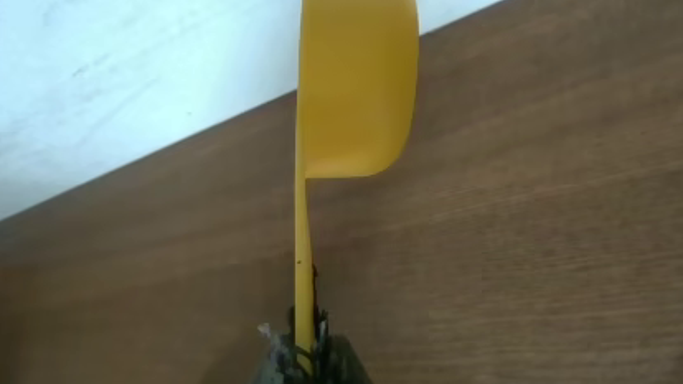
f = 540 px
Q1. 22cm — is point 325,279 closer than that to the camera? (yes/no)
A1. No

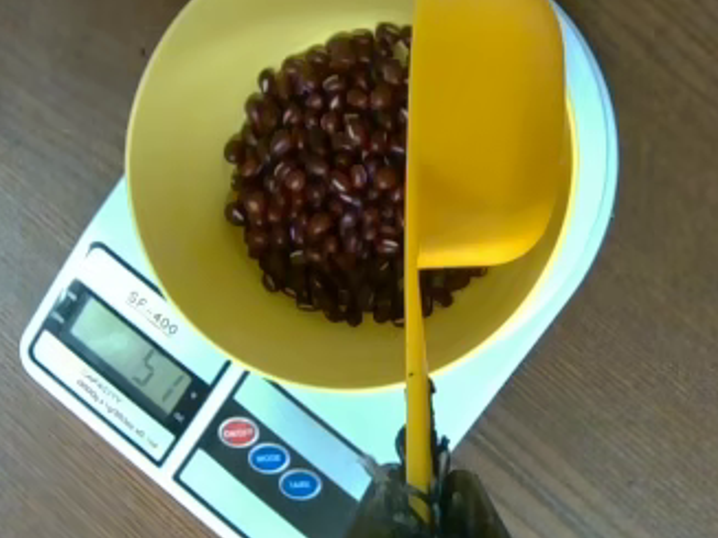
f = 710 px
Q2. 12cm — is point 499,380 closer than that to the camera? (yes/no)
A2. No

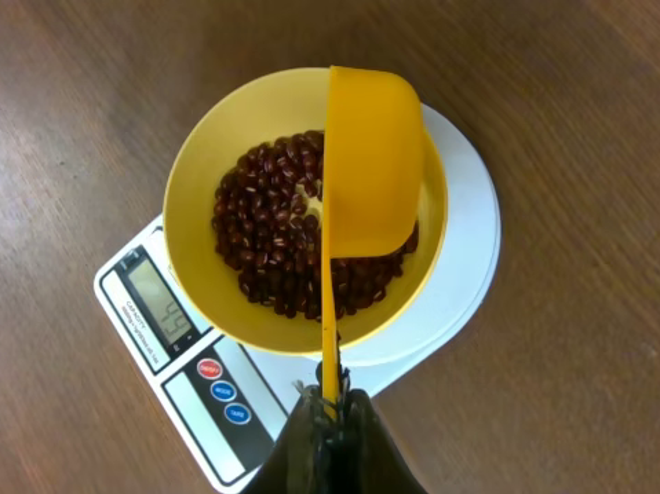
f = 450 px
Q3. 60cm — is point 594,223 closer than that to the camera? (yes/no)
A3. Yes

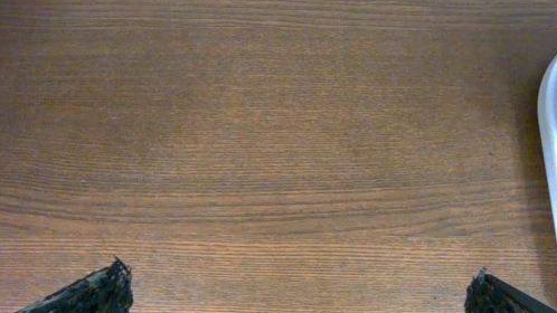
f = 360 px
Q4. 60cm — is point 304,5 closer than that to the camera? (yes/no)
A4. Yes

